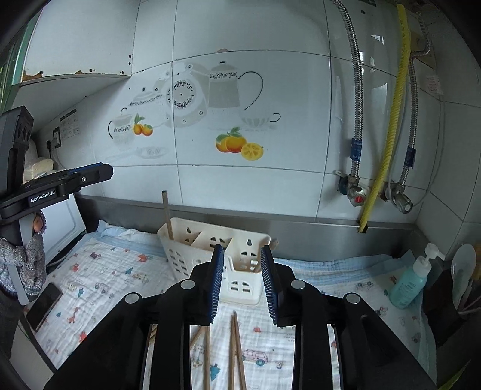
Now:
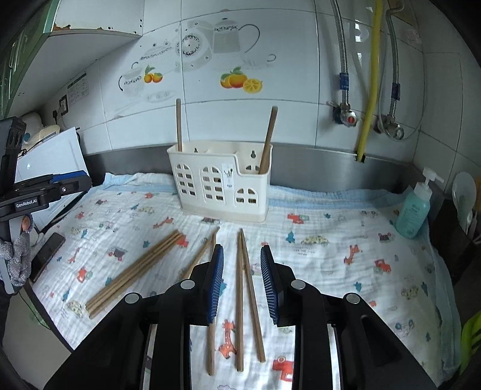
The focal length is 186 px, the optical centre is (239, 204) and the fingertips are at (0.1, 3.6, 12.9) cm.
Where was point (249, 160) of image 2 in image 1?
[245, 247]
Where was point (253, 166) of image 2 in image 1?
[249, 252]
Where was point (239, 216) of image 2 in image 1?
[233, 299]
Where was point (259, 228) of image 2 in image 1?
[253, 311]
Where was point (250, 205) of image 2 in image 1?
[244, 293]
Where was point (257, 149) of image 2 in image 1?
[254, 239]
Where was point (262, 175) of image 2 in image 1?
[257, 273]
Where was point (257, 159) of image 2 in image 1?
[253, 247]
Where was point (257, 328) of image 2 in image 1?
out of view
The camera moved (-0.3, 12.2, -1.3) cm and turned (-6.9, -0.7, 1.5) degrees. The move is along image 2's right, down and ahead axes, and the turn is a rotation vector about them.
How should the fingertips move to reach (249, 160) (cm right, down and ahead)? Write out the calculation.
Match in image 1: (245, 247)
Lens distortion: small
Without the rotation = (245, 247) rotated by (6.9, 0.7, -1.5) degrees = (248, 224)
Parallax in y = 224 − 160 = 64 px
Pixels from centre = 224 − 204 = 20 px
Depth = (focal length × move down − pixels from centre × move ahead) / parallax = (186 × 12.2 − 20 × (-1.3)) / 64 = (2269.2 − (-26)) / 64 = 2295.2 / 64 = 35.9 cm
Right of the camera ≈ 1.9 cm
Down from the camera ≈ -8.7 cm
From the fingertips = (right, down, depth) − fingertips = (1.9, -8.7, 35.9) − (0.1, 3.6, 12.9) = (1.8, -12.3, 23.0) cm
Would the fingertips close on that exact spot? no
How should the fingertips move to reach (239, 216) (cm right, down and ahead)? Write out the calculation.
Match in image 1: (233, 299)
Lens distortion: too large to triangulate
Estimated depth ≈ 36.1 cm
Right of the camera = (x − centre x) × depth / focal length = (239 − 239) × 36.1 / 186 = 0.0 cm
Down from the camera = (y − centre y) × depth / focal length = (216 − 204) × 36.1 / 186 = 2.3 cm
From the fingertips = (right, down, depth) − fingertips = (0.0, 2.3, 36.1) − (0.1, 3.6, 12.9) = (-0.1, -1.3, 23.2) cm
Would the fingertips close on that exact spot? no
